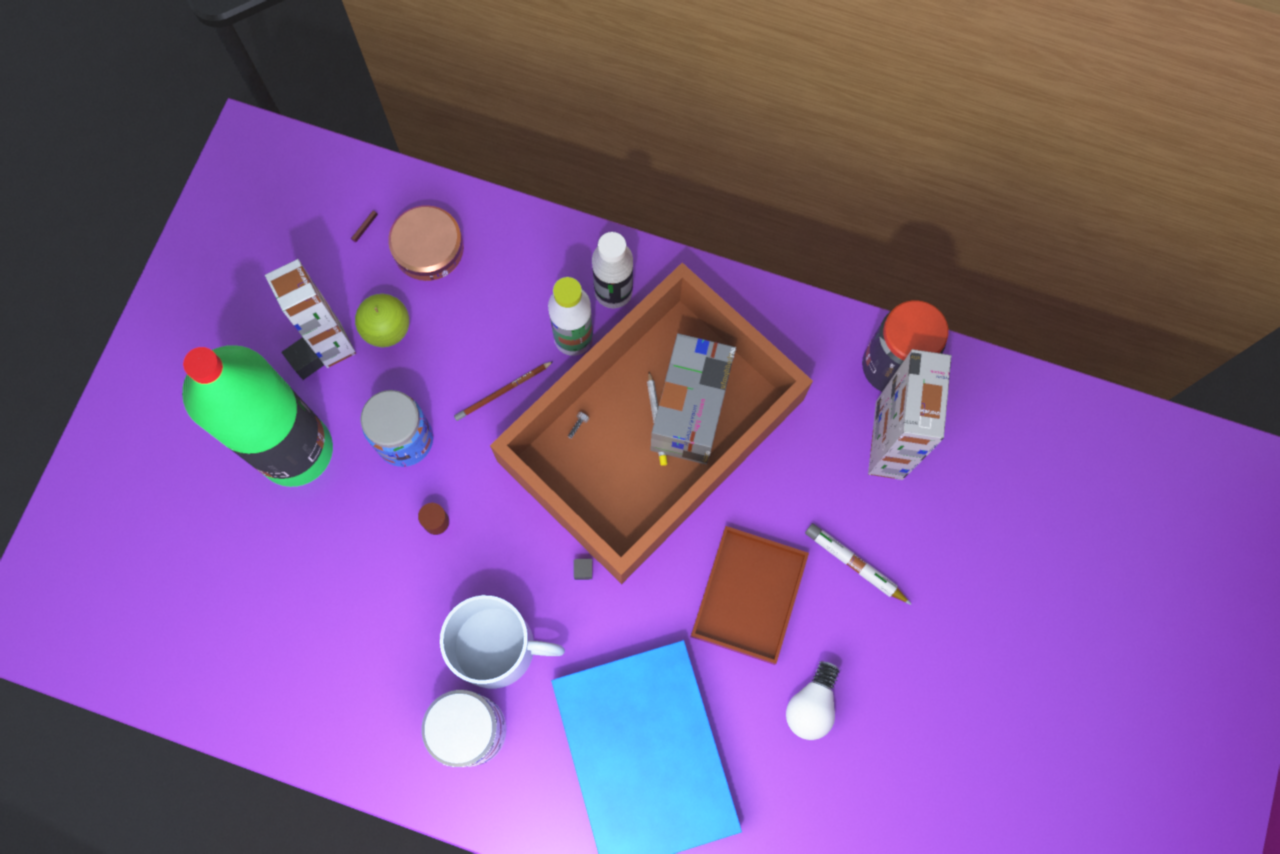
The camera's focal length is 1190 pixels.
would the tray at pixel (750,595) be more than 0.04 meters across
Yep.
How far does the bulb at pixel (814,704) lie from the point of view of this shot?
1.25 meters.
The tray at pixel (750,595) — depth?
1.32 meters.
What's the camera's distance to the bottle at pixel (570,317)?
1.29 meters.
